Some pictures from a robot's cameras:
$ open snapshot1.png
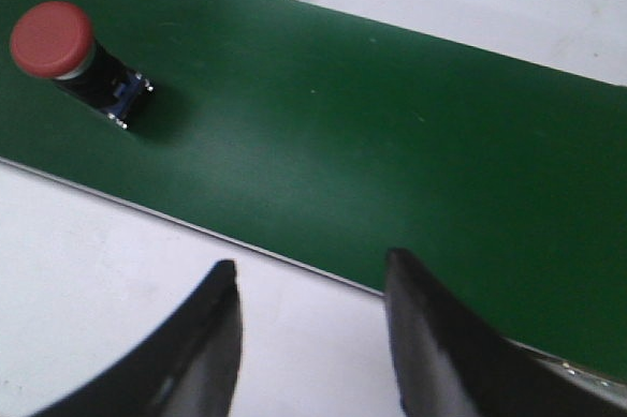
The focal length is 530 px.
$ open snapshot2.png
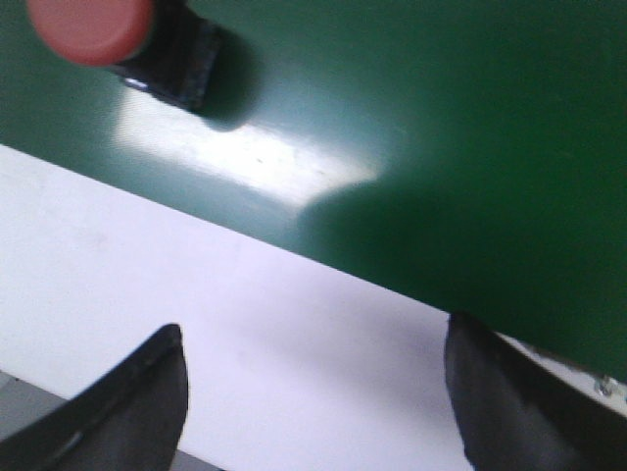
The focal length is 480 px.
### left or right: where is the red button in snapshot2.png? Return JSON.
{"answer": "left"}

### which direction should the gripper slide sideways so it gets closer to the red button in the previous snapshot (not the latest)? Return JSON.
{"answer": "left"}

